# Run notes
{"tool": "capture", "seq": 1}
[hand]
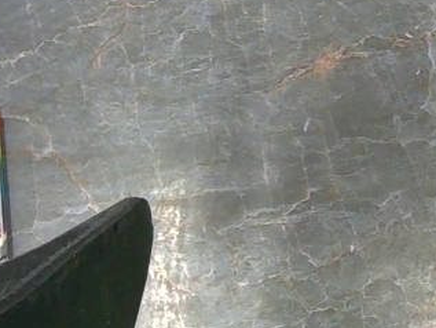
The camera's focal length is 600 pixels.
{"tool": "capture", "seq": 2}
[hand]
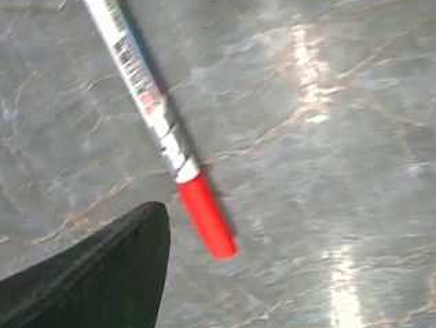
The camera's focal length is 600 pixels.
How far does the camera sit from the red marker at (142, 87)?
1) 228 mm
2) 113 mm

1

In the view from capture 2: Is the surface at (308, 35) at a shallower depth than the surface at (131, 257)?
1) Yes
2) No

2

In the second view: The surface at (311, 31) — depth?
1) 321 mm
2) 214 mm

2

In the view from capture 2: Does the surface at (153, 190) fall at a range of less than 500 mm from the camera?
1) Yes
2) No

1

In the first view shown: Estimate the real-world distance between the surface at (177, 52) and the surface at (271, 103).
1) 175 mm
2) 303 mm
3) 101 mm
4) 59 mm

4

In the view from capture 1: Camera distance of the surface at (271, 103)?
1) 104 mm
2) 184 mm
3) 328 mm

3

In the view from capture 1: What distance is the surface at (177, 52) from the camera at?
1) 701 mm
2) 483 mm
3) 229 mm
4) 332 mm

4

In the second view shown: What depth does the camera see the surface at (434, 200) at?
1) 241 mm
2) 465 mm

1

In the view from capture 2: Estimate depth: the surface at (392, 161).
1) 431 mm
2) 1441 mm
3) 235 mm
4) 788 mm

3

